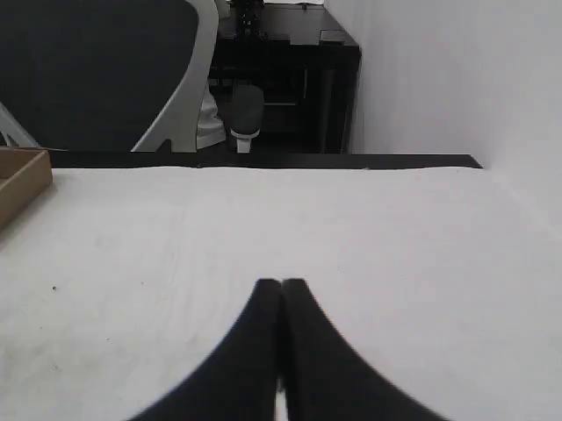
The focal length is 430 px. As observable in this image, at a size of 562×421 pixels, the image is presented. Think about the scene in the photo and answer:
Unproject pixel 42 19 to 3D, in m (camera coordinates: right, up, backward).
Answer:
(-0.382, 0.277, -0.697)

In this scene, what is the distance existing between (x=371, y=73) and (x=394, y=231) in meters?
0.664

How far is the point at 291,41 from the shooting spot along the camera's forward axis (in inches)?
48.46

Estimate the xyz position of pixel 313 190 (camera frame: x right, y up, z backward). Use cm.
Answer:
(4.9, 0.2, -64.1)

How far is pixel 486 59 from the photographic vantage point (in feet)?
1.912

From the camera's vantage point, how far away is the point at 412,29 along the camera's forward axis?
844 millimetres

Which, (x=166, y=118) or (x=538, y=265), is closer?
(x=538, y=265)

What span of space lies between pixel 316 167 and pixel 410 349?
37.1 cm

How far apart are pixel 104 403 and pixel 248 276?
7.06 inches

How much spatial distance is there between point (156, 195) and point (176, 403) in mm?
539

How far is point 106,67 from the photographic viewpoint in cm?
73.4

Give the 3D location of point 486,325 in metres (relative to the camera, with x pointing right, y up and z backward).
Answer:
(0.198, -0.128, -0.414)

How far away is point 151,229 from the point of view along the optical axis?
0.502 meters

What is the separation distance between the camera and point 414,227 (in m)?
0.568

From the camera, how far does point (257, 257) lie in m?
0.474

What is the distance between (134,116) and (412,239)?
0.526 meters

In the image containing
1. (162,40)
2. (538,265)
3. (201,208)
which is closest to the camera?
(538,265)

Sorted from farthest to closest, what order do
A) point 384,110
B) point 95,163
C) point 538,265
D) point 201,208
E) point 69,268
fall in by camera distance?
point 384,110 > point 95,163 > point 201,208 > point 538,265 > point 69,268

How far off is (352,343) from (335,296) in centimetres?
6.3

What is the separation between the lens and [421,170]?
65.1 centimetres

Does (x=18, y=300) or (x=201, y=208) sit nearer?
(x=18, y=300)

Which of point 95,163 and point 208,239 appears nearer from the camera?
point 208,239

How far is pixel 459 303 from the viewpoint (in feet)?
1.444
